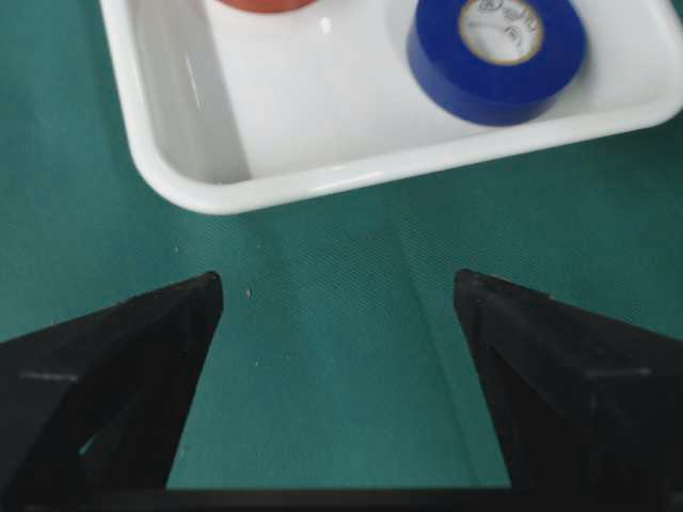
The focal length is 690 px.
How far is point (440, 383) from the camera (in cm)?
26.6
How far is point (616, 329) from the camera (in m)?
0.11
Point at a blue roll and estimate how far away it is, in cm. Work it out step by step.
Pixel: (497, 47)
Opposite edges: (409, 62), (582, 62)
Apparent size = 582 - 409 = 173 px
Actual size ≈ 7.3 cm
Distance = focal length · actual size / apparent size = 690 · 7.3 / 173 = 29.1 cm
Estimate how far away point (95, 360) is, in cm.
9.6
